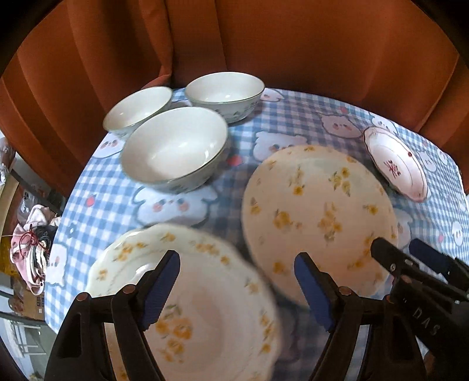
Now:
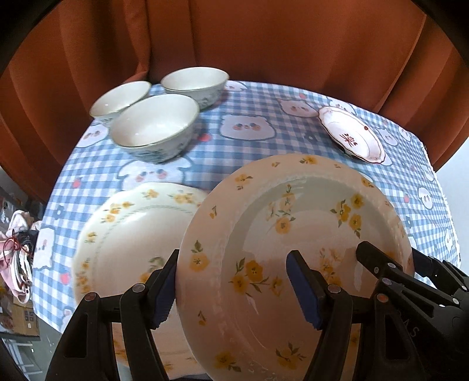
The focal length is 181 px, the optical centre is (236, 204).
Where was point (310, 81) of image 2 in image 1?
[350, 93]
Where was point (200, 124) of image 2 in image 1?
[230, 142]
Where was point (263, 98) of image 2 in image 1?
[302, 112]
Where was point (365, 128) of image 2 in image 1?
[409, 154]
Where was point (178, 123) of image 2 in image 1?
[202, 142]
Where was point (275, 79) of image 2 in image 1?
[314, 89]
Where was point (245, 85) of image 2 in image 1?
[282, 94]
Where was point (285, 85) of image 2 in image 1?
[325, 96]
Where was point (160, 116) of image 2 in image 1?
[182, 134]
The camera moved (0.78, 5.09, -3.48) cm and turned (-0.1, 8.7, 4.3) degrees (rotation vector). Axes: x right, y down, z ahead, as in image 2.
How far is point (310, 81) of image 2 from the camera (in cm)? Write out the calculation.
In image 1: (350, 93)
Lens distortion: too large to triangulate
Estimated depth ≈ 39.3 cm
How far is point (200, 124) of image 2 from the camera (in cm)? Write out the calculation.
In image 1: (230, 142)
Lens distortion: too large to triangulate
Estimated depth ≈ 30.2 cm
